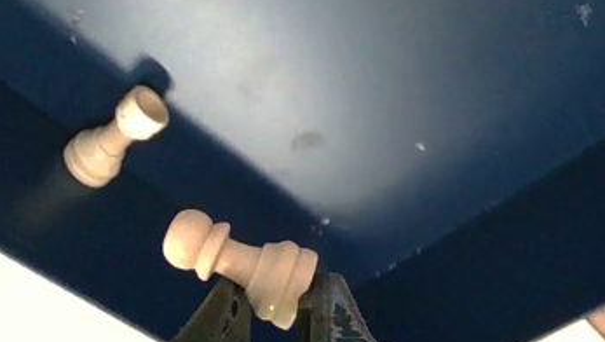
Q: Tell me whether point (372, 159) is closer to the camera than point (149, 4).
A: No
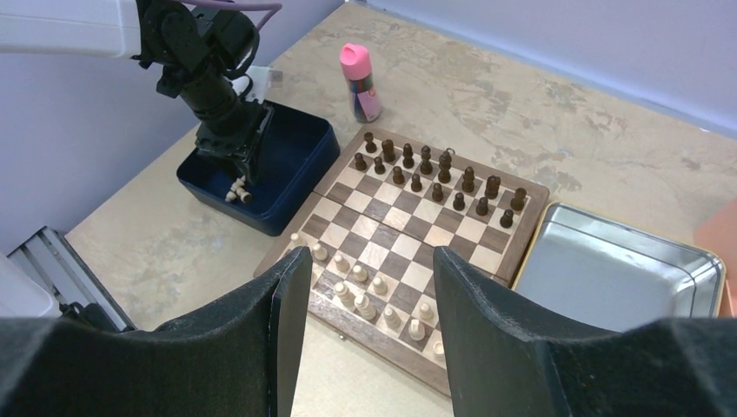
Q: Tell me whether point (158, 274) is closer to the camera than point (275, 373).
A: No
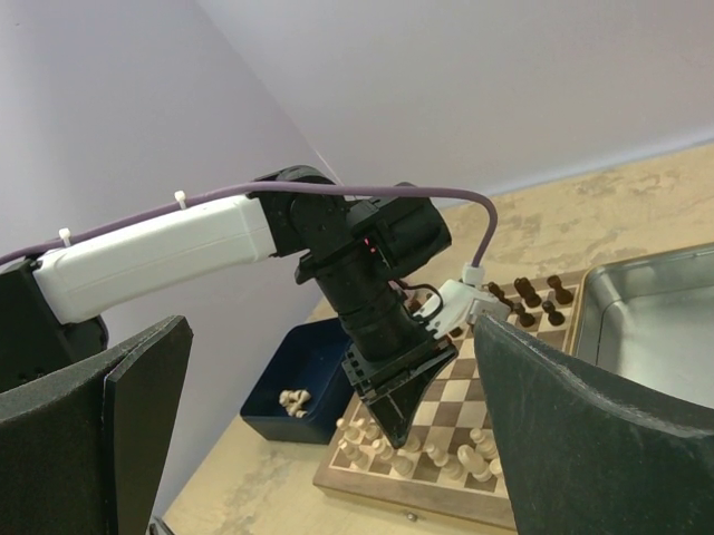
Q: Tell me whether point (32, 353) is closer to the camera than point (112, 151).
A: Yes
